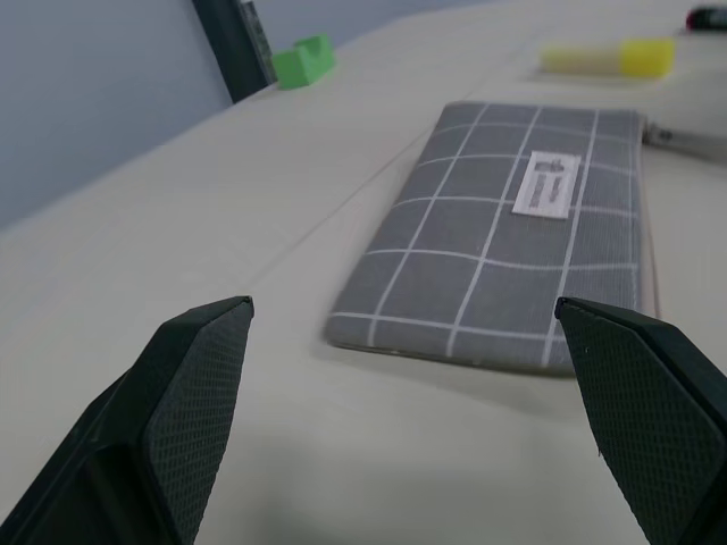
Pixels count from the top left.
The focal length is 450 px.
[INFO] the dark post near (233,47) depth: 88.3 cm
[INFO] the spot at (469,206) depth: 22.1 cm
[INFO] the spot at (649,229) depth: 20.1 cm
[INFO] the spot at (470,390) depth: 16.1 cm
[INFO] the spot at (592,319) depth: 8.7 cm
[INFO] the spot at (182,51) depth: 85.4 cm
